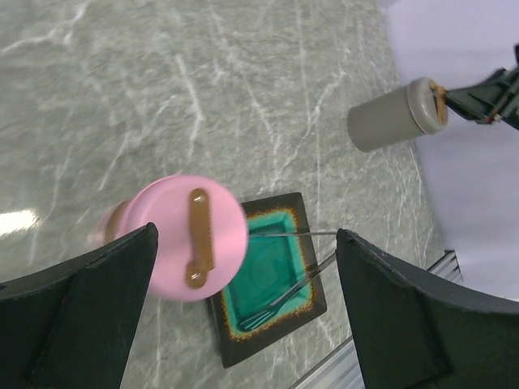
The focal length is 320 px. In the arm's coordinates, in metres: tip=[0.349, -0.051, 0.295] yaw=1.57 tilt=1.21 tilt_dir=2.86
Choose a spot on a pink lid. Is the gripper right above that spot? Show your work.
Pink lid: pixel (160, 204)
Going straight down, the gripper lands at: (115, 255)
Offset right in the image: about -0.004 m
Offset up in the image: about 0.034 m
Image right, in the arm's axes = (cos(yaw), sin(yaw)) = (cos(1.57), sin(1.57)) = (0.001, 1.000)
Image up, in the arm's axes = (-sin(yaw), cos(yaw)) = (-1.000, 0.001)
Move = offset right * image right + offset up * image up = -0.004 * (0.001, 1.000) + 0.034 * (-1.000, 0.001) = (-0.034, -0.004) m
Goal = tip + move = (0.349, -0.051) + (-0.034, -0.004) = (0.315, -0.055) m
Length of the move = sqrt((-0.034)^2 + (-0.004)^2) = 0.034 m
Lined up (within 0.02 m)? 0.034 >= 0.02, so no
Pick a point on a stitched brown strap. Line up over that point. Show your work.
Stitched brown strap: pixel (203, 262)
Going straight down, the gripper lands at: (115, 255)
Offset right in the image: about 0.032 m
Offset up in the image: about -0.010 m
Image right, in the arm's axes = (cos(yaw), sin(yaw)) = (cos(1.57), sin(1.57)) = (0.001, 1.000)
Image up, in the arm's axes = (-sin(yaw), cos(yaw)) = (-1.000, 0.001)
Move = offset right * image right + offset up * image up = 0.032 * (0.001, 1.000) + (-0.010) * (-1.000, 0.001) = (0.010, 0.032) m
Goal = tip + move = (0.349, -0.051) + (0.010, 0.032) = (0.359, -0.019) m
Length of the move = sqrt(0.010^2 + 0.032^2) = 0.034 m
Lined up already (within 0.02 m)? 0.034 >= 0.02, so no
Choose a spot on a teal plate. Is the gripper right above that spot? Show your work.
Teal plate: pixel (276, 261)
Going straight down, the gripper lands at: (115, 255)
Offset right in the image: about 0.238 m
Offset up in the image: about 0.000 m
Image right, in the arm's axes = (cos(yaw), sin(yaw)) = (cos(1.57), sin(1.57)) = (0.001, 1.000)
Image up, in the arm's axes = (-sin(yaw), cos(yaw)) = (-1.000, 0.001)
Move = offset right * image right + offset up * image up = 0.238 * (0.001, 1.000) + 0.000 * (-1.000, 0.001) = (0.000, 0.238) m
Goal = tip + move = (0.349, -0.051) + (0.000, 0.238) = (0.349, 0.187) m
Length of the move = sqrt(0.000^2 + 0.238^2) = 0.238 m
Lined up (within 0.02 m)? 0.238 >= 0.02, so no
